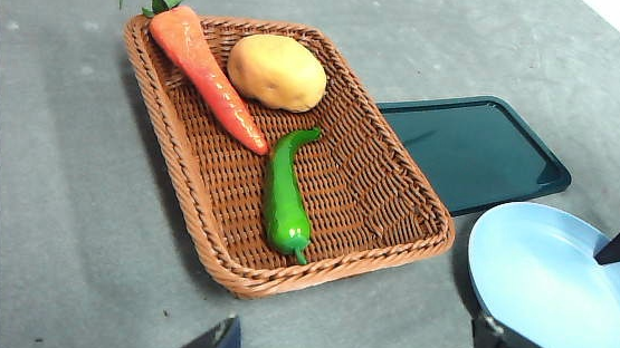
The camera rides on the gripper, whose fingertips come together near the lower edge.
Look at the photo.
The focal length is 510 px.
range to the brown wicker basket at x=234, y=279 from gripper tips (metres)	0.180
the carrot at x=207, y=67 side-to-side offset from the jaws (metres)	0.124 left
offset from gripper axis to the potato at x=278, y=70 (metres)	0.070 left; 0.046 up
L/R of the light blue plate at x=569, y=297 w.r.t. gripper	right
tool-frame up/down offset to the carrot at x=207, y=67 (metres)	0.050 up
